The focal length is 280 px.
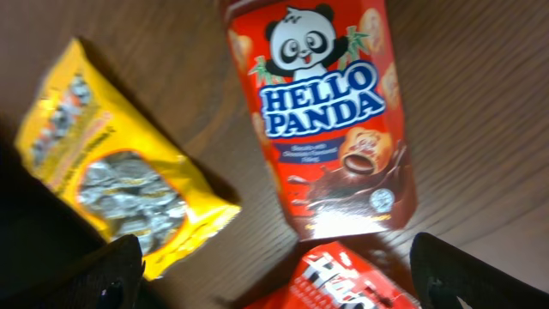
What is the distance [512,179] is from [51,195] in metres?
0.351

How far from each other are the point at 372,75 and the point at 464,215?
11.9 cm

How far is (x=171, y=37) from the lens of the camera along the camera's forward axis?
17.9 cm

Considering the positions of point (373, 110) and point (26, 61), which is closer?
point (373, 110)

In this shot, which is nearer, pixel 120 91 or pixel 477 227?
pixel 477 227

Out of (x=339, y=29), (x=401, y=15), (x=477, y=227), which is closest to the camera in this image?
(x=339, y=29)

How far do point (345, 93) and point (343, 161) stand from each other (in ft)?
0.111

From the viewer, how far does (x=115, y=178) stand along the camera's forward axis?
0.195 metres

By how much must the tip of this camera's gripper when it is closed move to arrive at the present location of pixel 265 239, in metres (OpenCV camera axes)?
(-0.005, 0.031, 0.120)

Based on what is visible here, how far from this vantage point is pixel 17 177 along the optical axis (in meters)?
0.250

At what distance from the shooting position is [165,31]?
0.585ft

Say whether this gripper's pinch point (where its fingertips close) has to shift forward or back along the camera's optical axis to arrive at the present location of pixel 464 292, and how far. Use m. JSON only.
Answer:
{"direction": "back", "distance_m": 0.028}

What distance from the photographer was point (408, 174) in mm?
143

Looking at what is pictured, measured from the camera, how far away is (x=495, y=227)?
17.4 centimetres

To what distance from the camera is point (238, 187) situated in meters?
0.205

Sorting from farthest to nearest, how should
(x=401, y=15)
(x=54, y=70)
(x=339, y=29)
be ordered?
(x=54, y=70), (x=401, y=15), (x=339, y=29)

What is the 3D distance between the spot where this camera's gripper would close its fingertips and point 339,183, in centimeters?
6.3

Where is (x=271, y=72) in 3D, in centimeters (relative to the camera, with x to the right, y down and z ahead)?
(0.0, -3.9, 13.3)

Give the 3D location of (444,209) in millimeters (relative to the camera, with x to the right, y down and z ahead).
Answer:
(111, 36, 177)

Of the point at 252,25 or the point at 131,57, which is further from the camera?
the point at 131,57

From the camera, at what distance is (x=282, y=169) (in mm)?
149

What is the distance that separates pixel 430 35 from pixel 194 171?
0.554 ft

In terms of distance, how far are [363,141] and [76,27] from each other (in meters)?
0.205

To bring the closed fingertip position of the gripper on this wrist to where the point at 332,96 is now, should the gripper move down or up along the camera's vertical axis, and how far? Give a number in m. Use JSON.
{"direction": "up", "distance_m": 0.061}

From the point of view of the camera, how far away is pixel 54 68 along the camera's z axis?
200 millimetres

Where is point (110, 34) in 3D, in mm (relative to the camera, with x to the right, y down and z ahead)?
(-110, -80, 187)

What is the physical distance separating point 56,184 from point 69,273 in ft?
0.601
